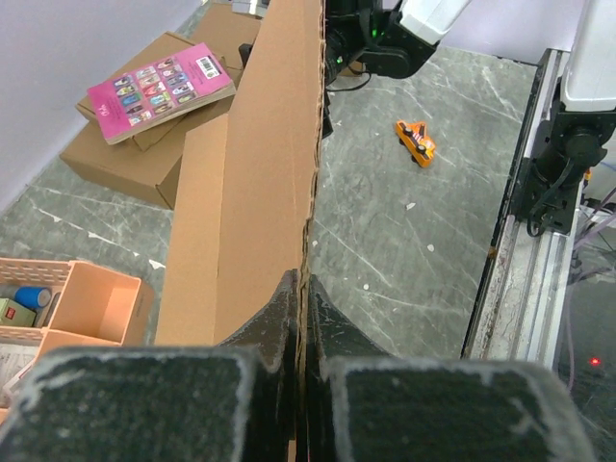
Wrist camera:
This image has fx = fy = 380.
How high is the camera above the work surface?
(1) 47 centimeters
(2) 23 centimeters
1
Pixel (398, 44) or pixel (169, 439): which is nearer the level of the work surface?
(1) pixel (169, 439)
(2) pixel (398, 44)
2
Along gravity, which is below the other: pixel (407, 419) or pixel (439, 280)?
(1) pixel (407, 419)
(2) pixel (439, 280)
2
